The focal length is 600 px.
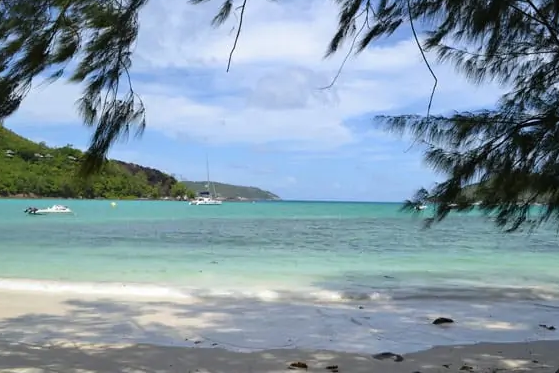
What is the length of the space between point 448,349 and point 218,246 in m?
14.8

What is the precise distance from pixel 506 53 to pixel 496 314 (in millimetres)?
5602

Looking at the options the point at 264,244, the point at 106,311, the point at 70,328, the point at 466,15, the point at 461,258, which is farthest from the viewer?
the point at 264,244

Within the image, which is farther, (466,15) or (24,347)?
(24,347)

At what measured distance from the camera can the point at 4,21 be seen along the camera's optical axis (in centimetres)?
220

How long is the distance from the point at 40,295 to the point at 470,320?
6.48m

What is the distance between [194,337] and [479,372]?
2.92 metres

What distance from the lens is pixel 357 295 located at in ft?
32.7

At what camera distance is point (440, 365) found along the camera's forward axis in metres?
5.11

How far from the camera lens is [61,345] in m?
5.79

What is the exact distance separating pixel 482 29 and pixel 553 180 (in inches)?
36.9

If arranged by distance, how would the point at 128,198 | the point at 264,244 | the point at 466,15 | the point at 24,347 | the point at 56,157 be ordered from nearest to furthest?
the point at 56,157 < the point at 466,15 < the point at 128,198 < the point at 24,347 < the point at 264,244

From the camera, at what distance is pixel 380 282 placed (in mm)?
12230

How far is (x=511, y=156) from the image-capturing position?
341 centimetres

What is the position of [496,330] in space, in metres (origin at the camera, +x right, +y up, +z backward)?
(2.54, -1.68, -7.07)

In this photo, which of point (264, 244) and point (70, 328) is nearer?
point (70, 328)

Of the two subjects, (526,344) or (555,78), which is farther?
(526,344)

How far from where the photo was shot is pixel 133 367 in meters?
4.93

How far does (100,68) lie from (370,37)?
151 cm

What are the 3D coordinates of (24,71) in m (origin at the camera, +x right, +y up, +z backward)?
(-0.95, 0.43, -2.25)

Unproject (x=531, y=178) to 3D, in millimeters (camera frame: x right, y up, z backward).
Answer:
(1428, 45, -3431)

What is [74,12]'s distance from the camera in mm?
2370

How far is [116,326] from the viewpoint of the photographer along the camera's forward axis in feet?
23.0
